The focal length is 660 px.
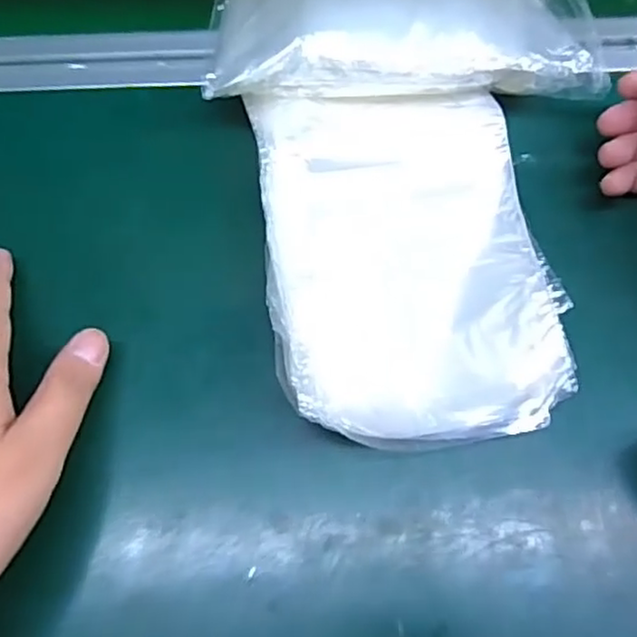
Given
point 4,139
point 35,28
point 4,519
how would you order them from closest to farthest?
point 4,519 → point 4,139 → point 35,28

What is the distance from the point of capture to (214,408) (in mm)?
301

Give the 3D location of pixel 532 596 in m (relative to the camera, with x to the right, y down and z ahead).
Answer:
(0.082, 0.104, 0.266)

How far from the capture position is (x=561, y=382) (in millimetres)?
272

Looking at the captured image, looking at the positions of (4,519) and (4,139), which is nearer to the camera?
(4,519)

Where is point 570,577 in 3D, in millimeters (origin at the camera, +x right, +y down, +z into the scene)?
(97, 98, 267)

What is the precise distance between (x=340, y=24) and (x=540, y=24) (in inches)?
4.07

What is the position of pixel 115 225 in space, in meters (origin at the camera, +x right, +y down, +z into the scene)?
(-0.104, -0.049, 0.346)

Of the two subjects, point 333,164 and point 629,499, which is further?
point 333,164

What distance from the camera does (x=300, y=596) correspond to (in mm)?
271

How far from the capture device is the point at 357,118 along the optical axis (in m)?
0.325

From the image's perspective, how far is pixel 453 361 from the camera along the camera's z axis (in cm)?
28.3

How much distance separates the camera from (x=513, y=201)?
0.307 m

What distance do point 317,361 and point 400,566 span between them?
84mm

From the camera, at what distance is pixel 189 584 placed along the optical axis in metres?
0.274

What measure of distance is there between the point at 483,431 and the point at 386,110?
0.540 ft

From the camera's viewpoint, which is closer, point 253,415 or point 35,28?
point 253,415

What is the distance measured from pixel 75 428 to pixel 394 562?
135 millimetres

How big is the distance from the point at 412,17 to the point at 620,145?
4.67 inches

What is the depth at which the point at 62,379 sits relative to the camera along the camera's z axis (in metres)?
0.280

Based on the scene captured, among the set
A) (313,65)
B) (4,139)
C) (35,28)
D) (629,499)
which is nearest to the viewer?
(629,499)

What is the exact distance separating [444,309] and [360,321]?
38 millimetres

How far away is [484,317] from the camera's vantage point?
0.945 feet
